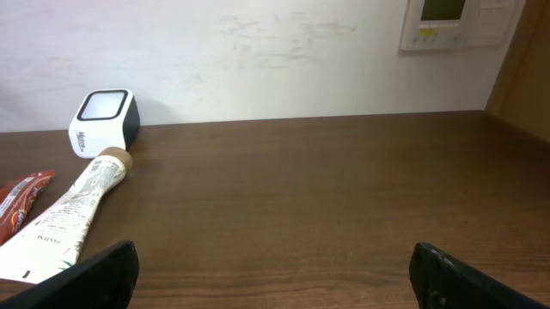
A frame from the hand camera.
From the camera's perspective, if the gripper moves sideways to knock the red wrapper seen at [20, 192] aside, is the gripper side farthest from the red wrapper seen at [20, 192] its left or right?
Answer: Right
Moving your eyes downward from the top of the picture, which do you hit first: the red wrapper seen at [20, 192] or the white tube seen at [40, 251]?
Answer: The red wrapper
Tapping the white tube seen at [40, 251] on its right edge sends it which way, away from the centre or toward the centre of the image?
Answer: Away from the centre
